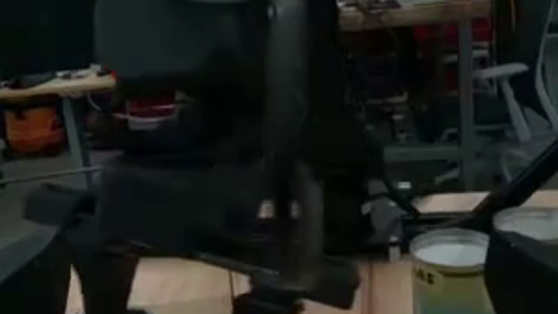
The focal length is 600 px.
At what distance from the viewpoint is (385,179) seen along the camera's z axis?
2.402 ft

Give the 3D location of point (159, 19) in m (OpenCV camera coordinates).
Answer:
(-0.049, -0.056, 0.242)

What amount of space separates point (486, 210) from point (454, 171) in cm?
204.1

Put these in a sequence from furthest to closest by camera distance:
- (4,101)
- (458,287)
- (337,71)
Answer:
(4,101) → (337,71) → (458,287)

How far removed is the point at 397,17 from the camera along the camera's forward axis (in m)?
2.381

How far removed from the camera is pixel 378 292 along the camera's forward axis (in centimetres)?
61.7

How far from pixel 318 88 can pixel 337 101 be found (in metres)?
0.024

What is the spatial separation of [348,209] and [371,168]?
0.053 meters

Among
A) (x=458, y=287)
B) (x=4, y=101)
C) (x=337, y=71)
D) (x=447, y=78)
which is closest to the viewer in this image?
(x=458, y=287)

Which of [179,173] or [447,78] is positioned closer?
[179,173]

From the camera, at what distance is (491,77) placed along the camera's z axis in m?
2.762

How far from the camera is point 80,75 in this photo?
345.1cm

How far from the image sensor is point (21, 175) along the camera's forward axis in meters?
3.620

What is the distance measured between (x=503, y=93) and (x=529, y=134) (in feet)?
0.717

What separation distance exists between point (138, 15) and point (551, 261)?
193mm

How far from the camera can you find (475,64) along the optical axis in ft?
9.240

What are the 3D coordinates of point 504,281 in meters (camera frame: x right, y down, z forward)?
(0.039, 0.021, 0.106)

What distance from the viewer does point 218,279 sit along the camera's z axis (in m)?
0.672

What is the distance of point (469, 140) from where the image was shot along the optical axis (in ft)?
8.711

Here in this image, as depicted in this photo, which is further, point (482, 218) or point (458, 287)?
point (482, 218)

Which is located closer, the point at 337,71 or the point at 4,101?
the point at 337,71

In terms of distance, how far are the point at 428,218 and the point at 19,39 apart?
3.625m

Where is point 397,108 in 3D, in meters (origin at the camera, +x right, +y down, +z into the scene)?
(0.562, -0.233, 2.935)
